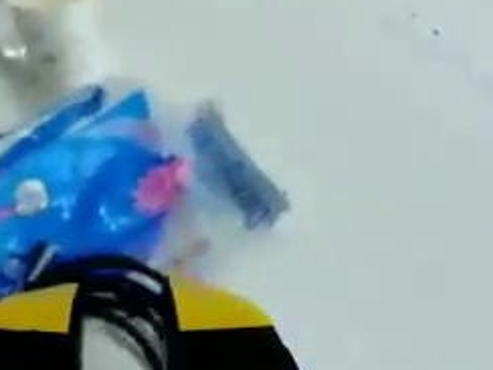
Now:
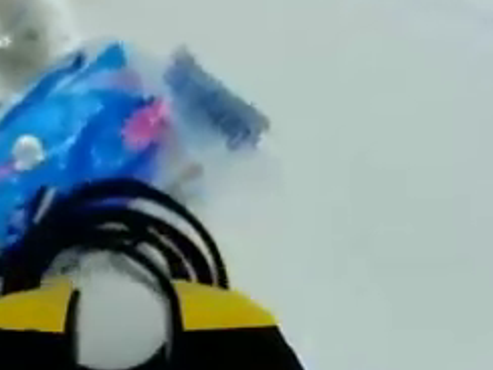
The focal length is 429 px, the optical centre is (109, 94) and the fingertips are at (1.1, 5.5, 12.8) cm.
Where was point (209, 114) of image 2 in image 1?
[229, 184]
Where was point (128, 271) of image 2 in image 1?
[121, 342]
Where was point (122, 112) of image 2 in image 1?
[137, 169]
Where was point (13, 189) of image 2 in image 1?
[10, 235]
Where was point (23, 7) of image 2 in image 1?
[43, 31]
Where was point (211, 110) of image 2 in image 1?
[231, 180]
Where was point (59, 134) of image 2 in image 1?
[67, 182]
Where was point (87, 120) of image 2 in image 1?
[99, 168]
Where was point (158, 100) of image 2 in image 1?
[178, 159]
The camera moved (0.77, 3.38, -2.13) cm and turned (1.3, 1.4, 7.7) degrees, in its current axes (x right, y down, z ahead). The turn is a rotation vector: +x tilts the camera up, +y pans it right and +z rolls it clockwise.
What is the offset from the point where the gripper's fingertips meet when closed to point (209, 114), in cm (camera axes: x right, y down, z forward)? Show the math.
In image 1: (229, 184)
Lens distortion: small
With the camera's turn undone = (229, 184) rotated by (-1.3, -1.4, -7.7) degrees = (230, 177)
Parallax in y = 177 - 114 = 63 px
Pixels from centre = 177 - 94 = 83 px
Depth = (focal length * move down - pixels from centre * move ahead) / parallax = (429 * 3.38 - 83 * (-2.13)) / 63 = (1450.02 - (-176.79)) / 63 = 1626.81 / 63 = 25.8 cm
Right of the camera = (x - centre x) * depth / focal length = (209 - 109) * 25.8 / 429 = 6.0 cm
Down from the camera = (y - centre y) * depth / focal length = (114 - 94) * 25.8 / 429 = 1.2 cm
From the fingertips = (right, down, depth) - fingertips = (6.0, 1.2, 25.8) - (1.1, 5.5, 12.8) = (4.9, -4.3, 13.0) cm
Between the fingers? no
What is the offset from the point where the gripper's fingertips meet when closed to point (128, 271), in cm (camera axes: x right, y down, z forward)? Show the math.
In image 1: (121, 342)
Lens distortion: too large to triangulate
Depth: about 20.5 cm
Right of the camera: about 0.9 cm
Down from the camera: about 9.1 cm
From the fingertips = (right, down, depth) - fingertips = (0.9, 9.1, 20.5) - (1.1, 5.5, 12.8) = (-0.2, 3.6, 7.7) cm
Between the fingers? no
